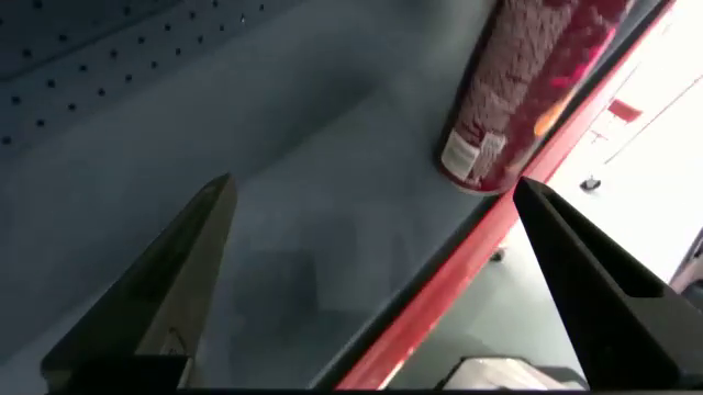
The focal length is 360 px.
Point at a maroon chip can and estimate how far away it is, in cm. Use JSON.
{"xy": [553, 34], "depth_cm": 16.9}
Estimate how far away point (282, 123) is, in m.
0.301
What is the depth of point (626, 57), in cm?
36.4
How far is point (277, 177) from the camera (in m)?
0.274
